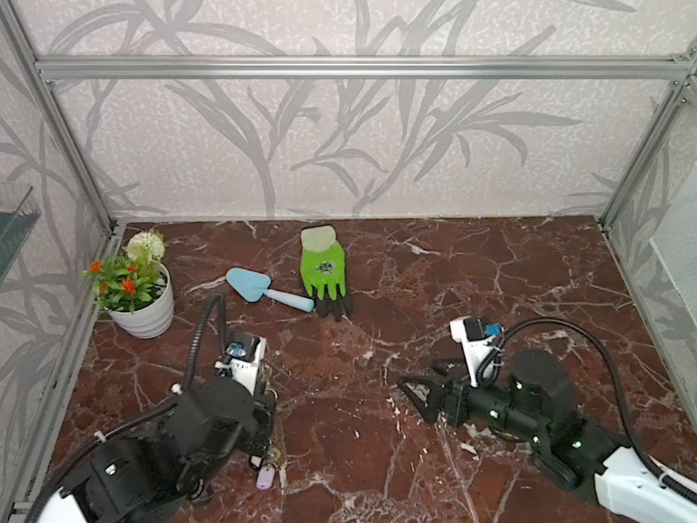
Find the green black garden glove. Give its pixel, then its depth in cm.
(323, 256), 115.5 cm
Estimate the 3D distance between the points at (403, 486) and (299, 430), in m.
0.198
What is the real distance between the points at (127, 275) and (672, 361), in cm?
105.7
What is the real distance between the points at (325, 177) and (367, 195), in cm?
11.1
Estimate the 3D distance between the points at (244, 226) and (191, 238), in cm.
12.4
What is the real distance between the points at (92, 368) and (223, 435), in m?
0.599
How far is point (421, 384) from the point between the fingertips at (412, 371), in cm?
9.1
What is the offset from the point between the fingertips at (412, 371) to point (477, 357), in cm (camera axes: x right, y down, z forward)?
7.7, -3.2, -7.1
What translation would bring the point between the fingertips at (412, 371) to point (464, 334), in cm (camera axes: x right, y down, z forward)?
5.9, -6.4, -7.2
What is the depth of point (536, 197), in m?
1.235
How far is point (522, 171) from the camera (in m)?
1.179
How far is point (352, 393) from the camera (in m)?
0.953
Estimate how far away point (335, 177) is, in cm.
118.7
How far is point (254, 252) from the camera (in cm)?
117.3
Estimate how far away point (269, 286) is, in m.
1.105
